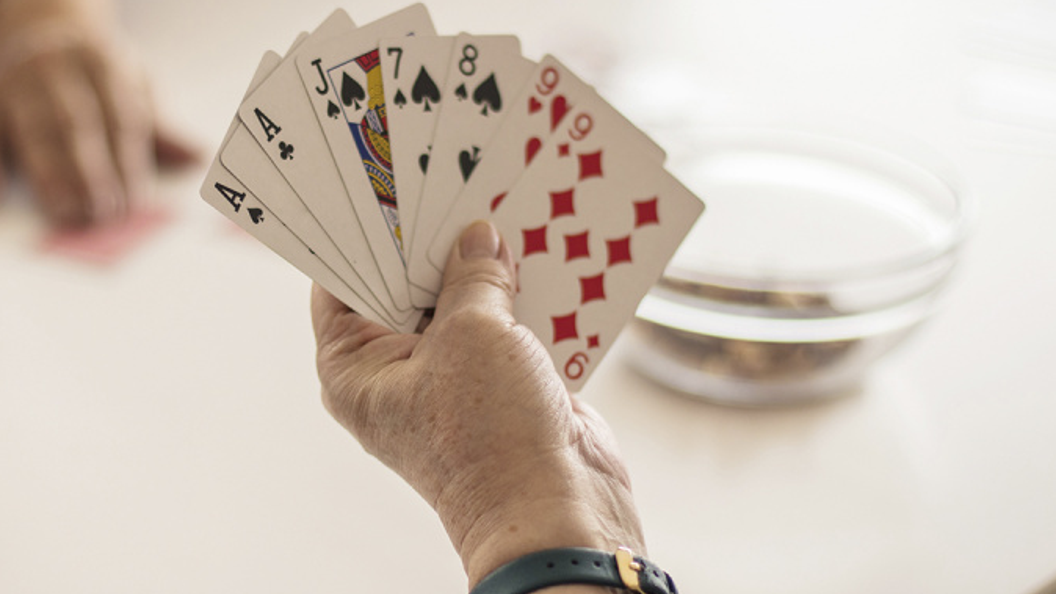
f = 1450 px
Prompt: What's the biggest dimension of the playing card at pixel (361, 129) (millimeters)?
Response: 91 mm

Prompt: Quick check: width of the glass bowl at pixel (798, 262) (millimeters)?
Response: 149 mm

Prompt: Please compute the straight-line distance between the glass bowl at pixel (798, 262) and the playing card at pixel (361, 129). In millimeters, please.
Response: 239 mm

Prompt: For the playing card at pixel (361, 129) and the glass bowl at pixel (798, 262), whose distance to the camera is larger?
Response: The glass bowl

